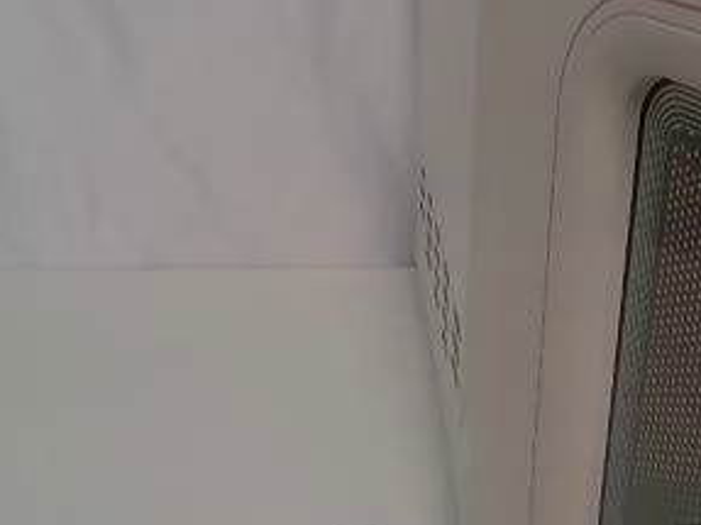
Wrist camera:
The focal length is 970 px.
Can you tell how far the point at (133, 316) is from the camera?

~53.6 centimetres

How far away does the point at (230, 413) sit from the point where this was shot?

~45.4 centimetres

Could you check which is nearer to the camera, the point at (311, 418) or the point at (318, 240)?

the point at (311, 418)

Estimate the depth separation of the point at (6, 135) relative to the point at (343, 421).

~11.5 centimetres

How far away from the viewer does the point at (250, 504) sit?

~39.7 centimetres

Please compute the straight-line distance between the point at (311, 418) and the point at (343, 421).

~1.5 centimetres

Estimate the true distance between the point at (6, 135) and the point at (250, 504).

~27.9 centimetres

